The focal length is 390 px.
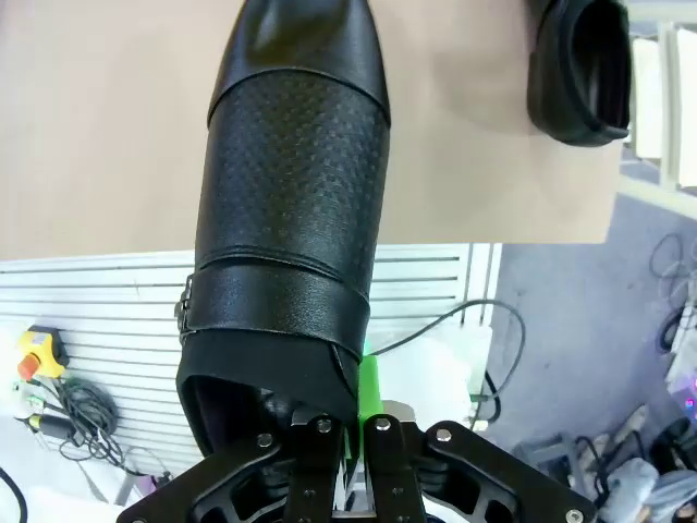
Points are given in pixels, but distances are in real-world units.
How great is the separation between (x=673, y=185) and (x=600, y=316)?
1.079 meters

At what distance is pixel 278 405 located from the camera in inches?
5.01

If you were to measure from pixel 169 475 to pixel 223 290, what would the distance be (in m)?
0.888

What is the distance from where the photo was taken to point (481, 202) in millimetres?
355

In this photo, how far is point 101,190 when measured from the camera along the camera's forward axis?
0.339m

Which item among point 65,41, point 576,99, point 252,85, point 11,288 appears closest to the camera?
point 252,85

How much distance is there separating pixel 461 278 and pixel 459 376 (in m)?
0.141

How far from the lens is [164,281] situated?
1.770 feet

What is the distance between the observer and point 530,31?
0.282m

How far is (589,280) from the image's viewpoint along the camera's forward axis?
4.596 ft

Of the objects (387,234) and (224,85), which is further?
(387,234)

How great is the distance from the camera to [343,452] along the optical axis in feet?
0.329

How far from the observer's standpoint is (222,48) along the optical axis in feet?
0.948

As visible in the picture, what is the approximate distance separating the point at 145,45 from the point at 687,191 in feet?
2.937

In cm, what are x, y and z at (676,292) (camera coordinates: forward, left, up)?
(144.0, -157.0, -12.0)

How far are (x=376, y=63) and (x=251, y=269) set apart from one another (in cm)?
9.4

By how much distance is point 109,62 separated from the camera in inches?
11.21

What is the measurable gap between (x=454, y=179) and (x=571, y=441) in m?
2.079

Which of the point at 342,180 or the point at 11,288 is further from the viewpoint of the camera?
the point at 11,288

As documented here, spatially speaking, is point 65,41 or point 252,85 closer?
point 252,85

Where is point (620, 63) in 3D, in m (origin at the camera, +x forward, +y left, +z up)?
(0.227, -0.210, 0.158)

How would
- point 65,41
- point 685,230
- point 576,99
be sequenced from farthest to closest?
point 685,230 → point 65,41 → point 576,99

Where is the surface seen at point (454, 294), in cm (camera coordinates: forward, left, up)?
(55.1, -14.8, -3.9)
